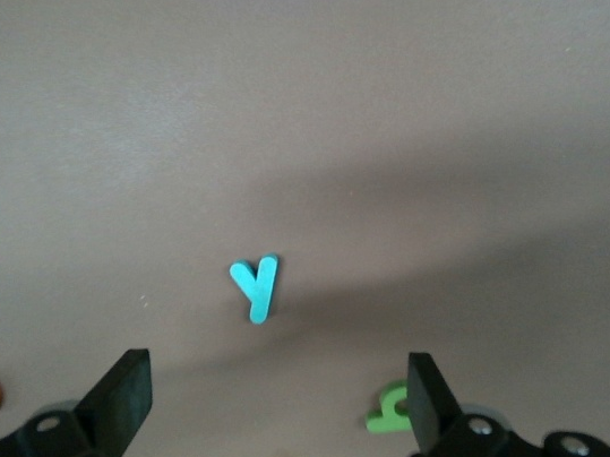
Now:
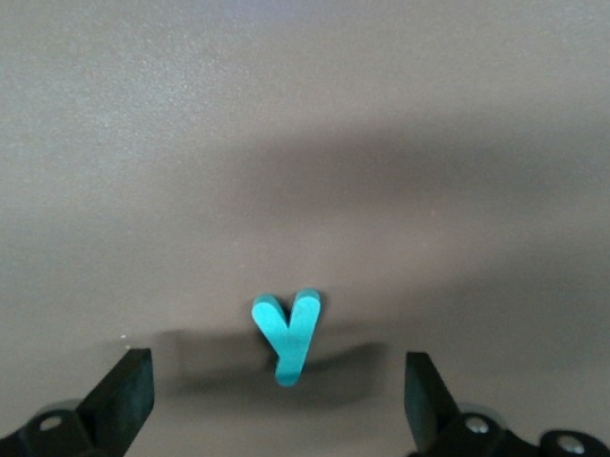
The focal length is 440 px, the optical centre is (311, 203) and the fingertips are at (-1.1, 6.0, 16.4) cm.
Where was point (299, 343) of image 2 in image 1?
[264, 292]
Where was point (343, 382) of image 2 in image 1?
[300, 320]
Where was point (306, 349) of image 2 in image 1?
[269, 296]
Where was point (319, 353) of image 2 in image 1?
[281, 300]
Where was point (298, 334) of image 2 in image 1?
[263, 285]
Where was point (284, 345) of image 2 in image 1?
[254, 294]
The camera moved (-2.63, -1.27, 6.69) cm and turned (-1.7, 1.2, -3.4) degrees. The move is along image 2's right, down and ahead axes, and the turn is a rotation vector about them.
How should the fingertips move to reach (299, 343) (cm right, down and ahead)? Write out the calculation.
In image 1: (264, 292)
Lens distortion: small
Without the rotation = (264, 292) rotated by (1.7, -1.2, 3.4) degrees = (250, 276)
Shift in y = 276 - 343 = -67 px
Pixels from centre = 276 - 203 = 73 px
Depth = (focal length × move down - pixels from centre × move ahead) / shift = (440 × (-1.27) - 73 × 6.69) / (-67) = (-558.8 - 488.37) / (-67) = -1047.17 / (-67) = 15.6 cm
Right of the camera = (x - centre x) × depth / focal length = (299 - 311) × 15.6 / 440 = -0.4 cm
Down from the camera = (y - centre y) × depth / focal length = (343 - 203) × 15.6 / 440 = 5.0 cm
Offset = (right, down, depth) - fingertips = (-0.4, 5.0, 15.6) - (-1.1, 6.0, 16.4) = (0.7, -1.0, -0.8) cm
If I closed now, would that point be between the fingertips? maybe
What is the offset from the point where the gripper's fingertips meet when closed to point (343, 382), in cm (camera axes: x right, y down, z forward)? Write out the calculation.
In image 1: (300, 320)
Lens distortion: small
Without the rotation = (300, 320) rotated by (1.7, -1.2, 3.4) degrees = (284, 305)
Shift in y = 305 - 382 = -77 px
Pixels from centre = 305 - 203 = 102 px
Depth = (focal length × move down - pixels from centre × move ahead) / shift = (440 × (-1.27) - 102 × 6.69) / (-77) = (-558.8 - 682.38) / (-77) = -1241.18 / (-77) = 16.1 cm
Right of the camera = (x - centre x) × depth / focal length = (343 - 311) × 16.1 / 440 = 1.2 cm
Down from the camera = (y - centre y) × depth / focal length = (382 - 203) × 16.1 / 440 = 6.5 cm
Offset = (right, down, depth) - fingertips = (1.2, 6.5, 16.1) - (-1.1, 6.0, 16.4) = (2.3, 0.5, -0.3) cm
If I closed now, would that point be between the fingertips? maybe
